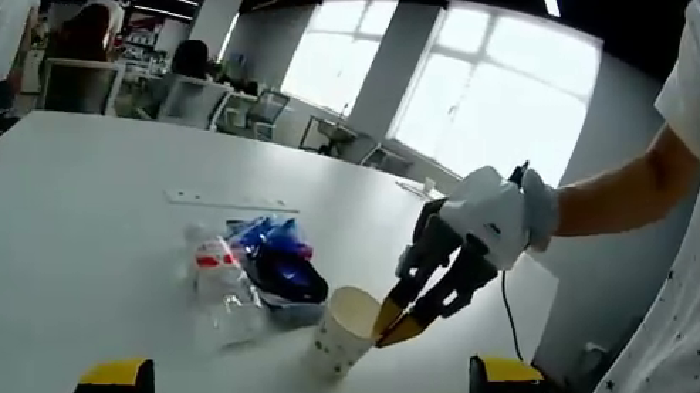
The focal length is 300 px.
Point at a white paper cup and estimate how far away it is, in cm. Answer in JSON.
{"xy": [342, 338], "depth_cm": 26.1}
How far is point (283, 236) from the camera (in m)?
0.450
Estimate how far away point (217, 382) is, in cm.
23.9
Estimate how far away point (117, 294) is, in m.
0.270
